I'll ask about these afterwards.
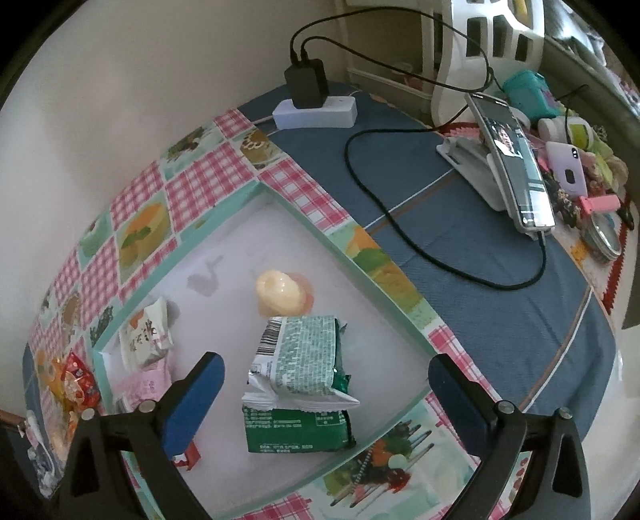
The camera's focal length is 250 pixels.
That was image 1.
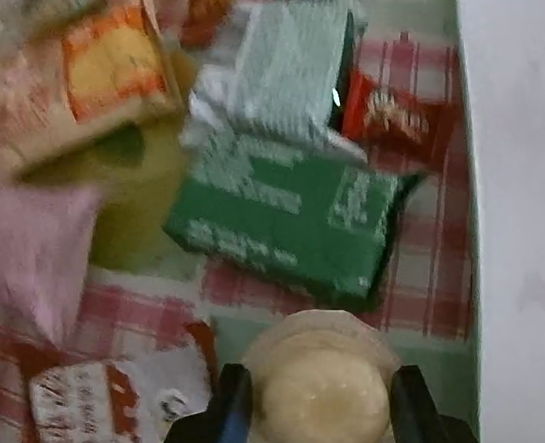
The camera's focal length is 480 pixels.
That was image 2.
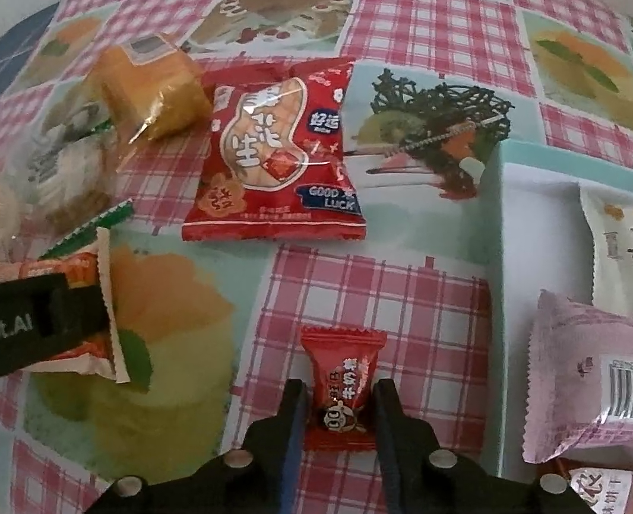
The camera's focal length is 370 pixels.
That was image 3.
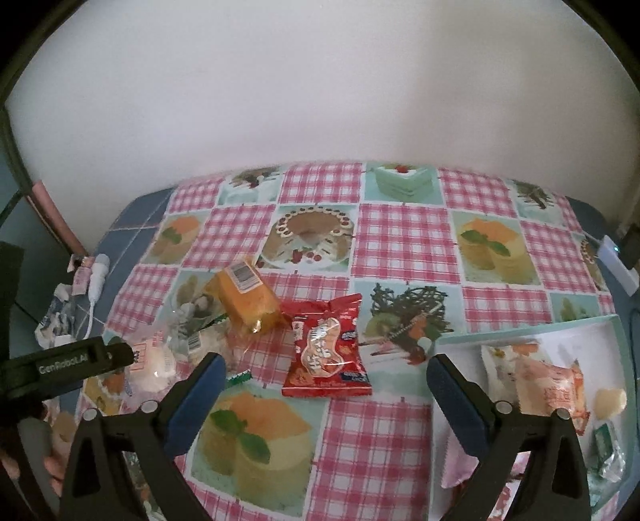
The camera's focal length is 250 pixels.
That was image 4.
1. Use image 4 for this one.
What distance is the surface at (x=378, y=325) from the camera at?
225 mm.
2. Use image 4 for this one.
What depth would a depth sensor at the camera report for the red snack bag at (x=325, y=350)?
185 mm.
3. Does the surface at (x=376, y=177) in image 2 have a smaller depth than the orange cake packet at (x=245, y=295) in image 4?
Yes.
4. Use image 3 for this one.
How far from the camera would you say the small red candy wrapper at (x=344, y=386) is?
111 mm.
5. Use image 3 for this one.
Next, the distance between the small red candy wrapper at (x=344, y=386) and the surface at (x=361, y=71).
167 mm.
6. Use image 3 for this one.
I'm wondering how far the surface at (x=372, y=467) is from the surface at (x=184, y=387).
77 mm.
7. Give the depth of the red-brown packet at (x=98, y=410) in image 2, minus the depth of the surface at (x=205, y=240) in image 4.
-205 mm.
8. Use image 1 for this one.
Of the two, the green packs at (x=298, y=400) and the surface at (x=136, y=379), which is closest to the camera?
The green packs at (x=298, y=400).
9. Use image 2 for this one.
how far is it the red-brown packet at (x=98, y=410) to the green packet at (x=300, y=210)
91 mm.
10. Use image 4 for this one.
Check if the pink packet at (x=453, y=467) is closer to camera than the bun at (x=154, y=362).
Yes.
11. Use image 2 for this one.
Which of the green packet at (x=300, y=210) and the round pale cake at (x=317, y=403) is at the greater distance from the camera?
The green packet.
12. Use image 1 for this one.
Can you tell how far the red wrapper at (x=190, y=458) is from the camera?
145 mm.
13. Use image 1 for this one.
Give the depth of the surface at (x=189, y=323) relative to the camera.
208 mm.
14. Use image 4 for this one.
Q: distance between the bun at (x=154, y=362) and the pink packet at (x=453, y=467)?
266 mm.
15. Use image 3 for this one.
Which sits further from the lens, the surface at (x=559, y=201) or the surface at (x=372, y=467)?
The surface at (x=559, y=201).
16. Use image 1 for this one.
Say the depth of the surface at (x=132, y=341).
192 mm.
